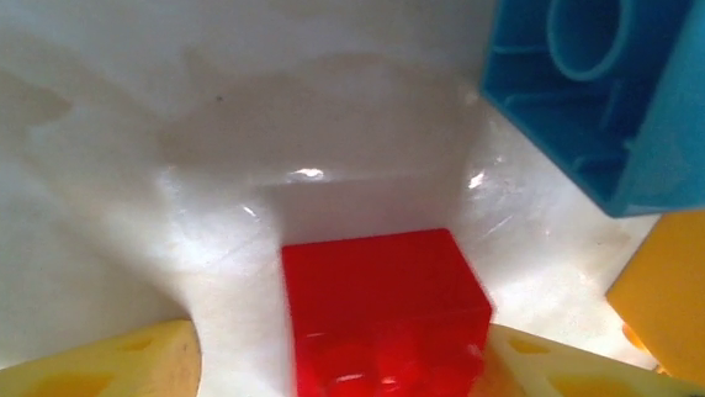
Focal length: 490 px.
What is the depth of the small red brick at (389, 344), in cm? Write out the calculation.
True span ≈ 3.0 cm
Endpoints: (293, 351), (487, 337)
Span in pixels = √((487 − 293)² + (351 − 337)²) = 195 px
Depth = focal length × true span ÷ span in pixels = 490 × 3.0 ÷ 195 = 7.5 cm
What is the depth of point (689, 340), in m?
0.091
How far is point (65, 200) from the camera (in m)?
0.072
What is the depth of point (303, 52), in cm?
6.7
